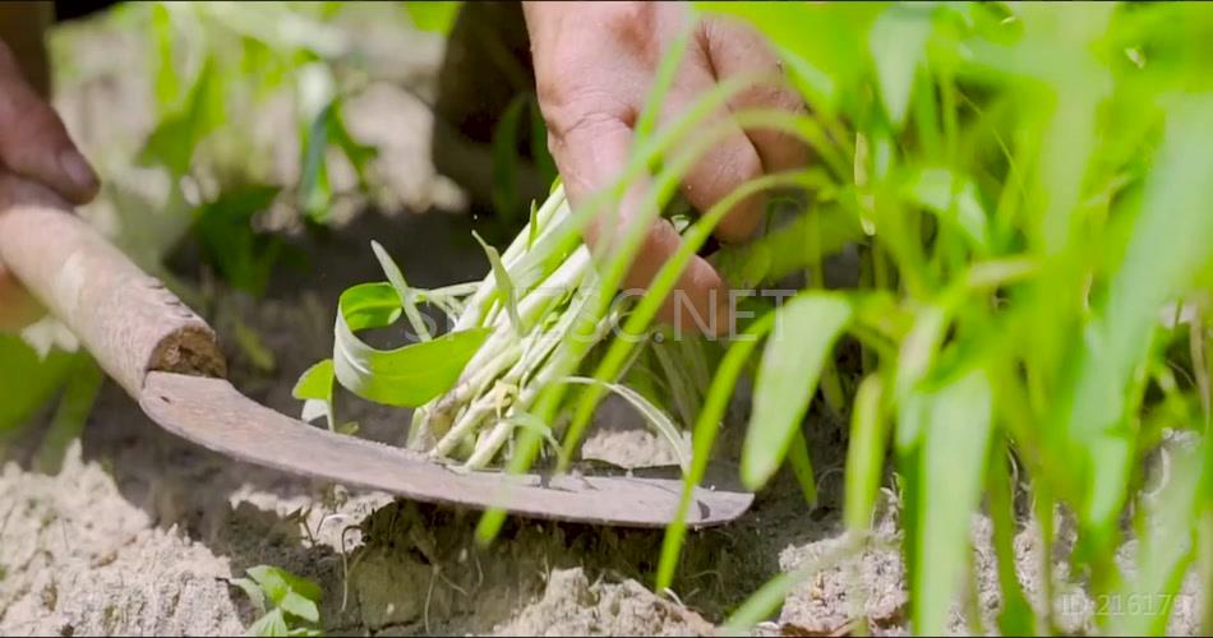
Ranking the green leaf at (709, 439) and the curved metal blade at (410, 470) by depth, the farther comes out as the curved metal blade.
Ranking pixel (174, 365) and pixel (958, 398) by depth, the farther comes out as pixel (174, 365).
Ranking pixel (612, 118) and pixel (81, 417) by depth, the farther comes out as pixel (81, 417).
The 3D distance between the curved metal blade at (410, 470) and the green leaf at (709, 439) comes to six inches.
